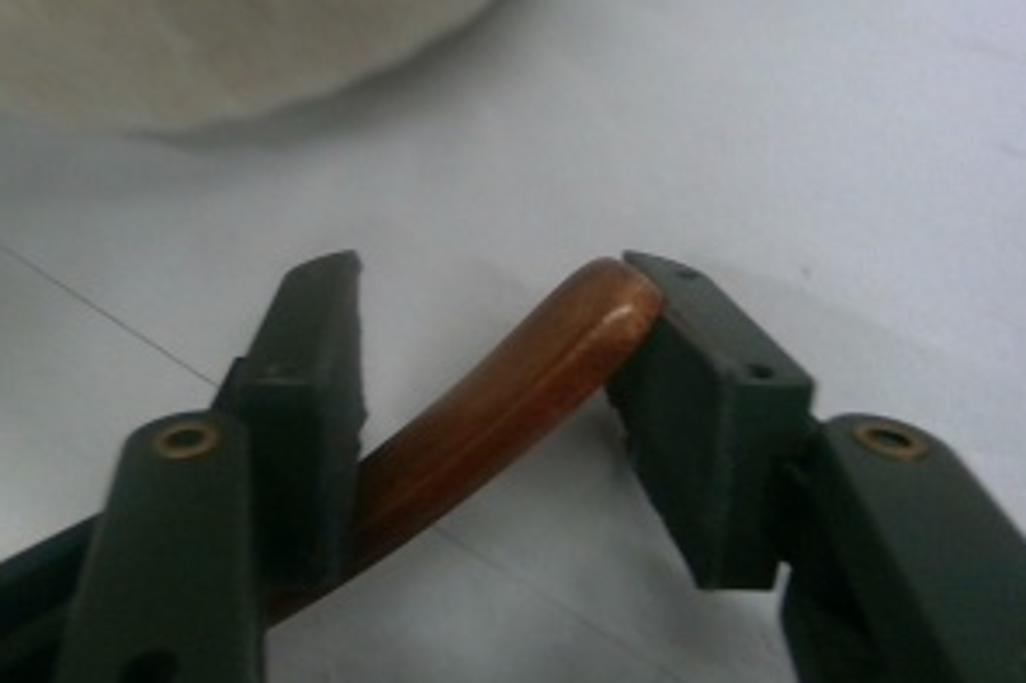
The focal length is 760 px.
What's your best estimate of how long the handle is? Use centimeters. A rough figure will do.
4 cm.

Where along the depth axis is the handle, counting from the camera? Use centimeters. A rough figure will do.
8 cm.

